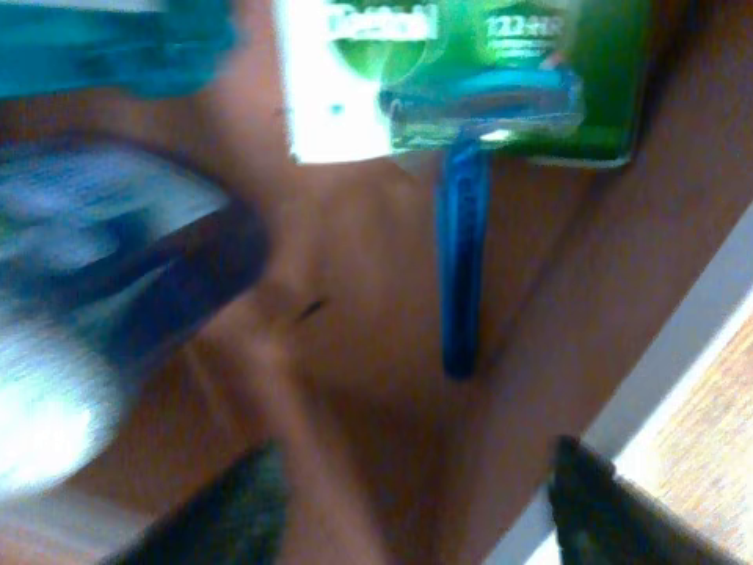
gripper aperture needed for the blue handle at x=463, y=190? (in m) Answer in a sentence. The width across the blue handle at x=463, y=190 works out to 0.014 m.
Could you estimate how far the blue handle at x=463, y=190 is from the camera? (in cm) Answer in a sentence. The blue handle at x=463, y=190 has a depth from the camera of 14.5 cm.
